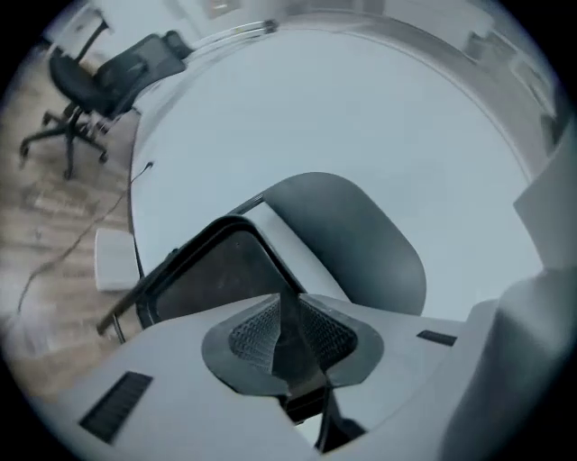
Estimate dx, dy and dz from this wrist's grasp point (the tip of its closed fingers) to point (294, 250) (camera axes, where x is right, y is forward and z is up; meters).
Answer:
(0.005, 0.221, 0.000)

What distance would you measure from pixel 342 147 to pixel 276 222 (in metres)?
0.295

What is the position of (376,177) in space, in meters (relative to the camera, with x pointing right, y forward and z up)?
(0.237, 0.320, 0.140)

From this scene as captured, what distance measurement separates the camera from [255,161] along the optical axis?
1.344 ft

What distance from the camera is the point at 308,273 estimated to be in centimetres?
31.4

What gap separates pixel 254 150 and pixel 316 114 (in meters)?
0.250

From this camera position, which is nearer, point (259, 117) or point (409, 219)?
point (409, 219)

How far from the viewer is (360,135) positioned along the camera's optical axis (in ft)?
1.120

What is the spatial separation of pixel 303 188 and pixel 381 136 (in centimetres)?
32.0

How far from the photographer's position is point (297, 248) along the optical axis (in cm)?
32.9

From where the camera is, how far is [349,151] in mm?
344

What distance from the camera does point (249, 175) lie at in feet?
1.338

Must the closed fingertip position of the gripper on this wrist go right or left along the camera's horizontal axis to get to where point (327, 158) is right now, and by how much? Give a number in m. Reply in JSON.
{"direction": "right", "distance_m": 0.103}

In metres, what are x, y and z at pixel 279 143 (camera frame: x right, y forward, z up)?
(-0.032, 0.398, 0.279)

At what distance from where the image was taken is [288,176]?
0.377 metres

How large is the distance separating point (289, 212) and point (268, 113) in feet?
1.421

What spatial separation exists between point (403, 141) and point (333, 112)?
25.2cm

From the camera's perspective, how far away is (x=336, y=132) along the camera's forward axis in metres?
0.359

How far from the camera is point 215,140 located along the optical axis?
474 mm

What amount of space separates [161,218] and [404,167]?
93.2cm

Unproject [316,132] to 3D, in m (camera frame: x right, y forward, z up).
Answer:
(0.088, 0.374, 0.306)

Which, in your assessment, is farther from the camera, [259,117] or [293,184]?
[259,117]

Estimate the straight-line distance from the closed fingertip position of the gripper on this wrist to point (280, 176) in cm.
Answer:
34.5
